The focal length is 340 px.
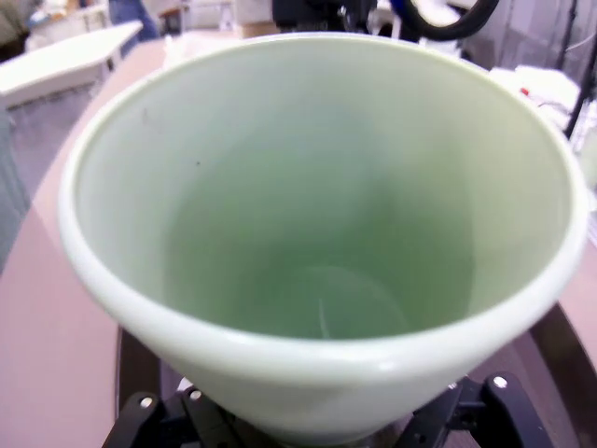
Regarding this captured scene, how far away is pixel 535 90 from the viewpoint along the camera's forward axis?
0.832 metres

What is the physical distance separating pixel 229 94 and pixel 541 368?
9.91 inches

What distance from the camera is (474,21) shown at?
254mm

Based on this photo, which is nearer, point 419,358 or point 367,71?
point 419,358

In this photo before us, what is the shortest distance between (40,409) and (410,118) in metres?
0.258

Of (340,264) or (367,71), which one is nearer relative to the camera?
(367,71)

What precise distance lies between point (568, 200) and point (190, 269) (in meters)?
0.113

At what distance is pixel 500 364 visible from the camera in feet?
0.606

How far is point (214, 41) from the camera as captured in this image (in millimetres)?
674

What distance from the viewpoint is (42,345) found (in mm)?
181

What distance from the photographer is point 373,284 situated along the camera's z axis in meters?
0.146

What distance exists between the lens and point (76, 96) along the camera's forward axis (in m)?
2.718

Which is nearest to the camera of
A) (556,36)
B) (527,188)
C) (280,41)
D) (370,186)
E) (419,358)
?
(419,358)

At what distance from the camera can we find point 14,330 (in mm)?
184

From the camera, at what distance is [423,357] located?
4.6 cm

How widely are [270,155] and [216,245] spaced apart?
0.039 m

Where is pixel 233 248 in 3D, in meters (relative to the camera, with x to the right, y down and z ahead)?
(-0.025, 0.008, 0.131)

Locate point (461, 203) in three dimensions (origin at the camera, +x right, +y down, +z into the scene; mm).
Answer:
(54, -8, 103)

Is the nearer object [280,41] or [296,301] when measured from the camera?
[280,41]

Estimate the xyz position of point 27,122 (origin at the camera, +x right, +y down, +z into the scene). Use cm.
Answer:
(-257.6, -100.7, 238.6)

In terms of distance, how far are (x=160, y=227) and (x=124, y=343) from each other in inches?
4.36

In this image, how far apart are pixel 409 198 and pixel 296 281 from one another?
6.2cm

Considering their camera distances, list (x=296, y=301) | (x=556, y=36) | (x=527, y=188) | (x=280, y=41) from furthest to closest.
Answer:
(x=556, y=36)
(x=296, y=301)
(x=280, y=41)
(x=527, y=188)
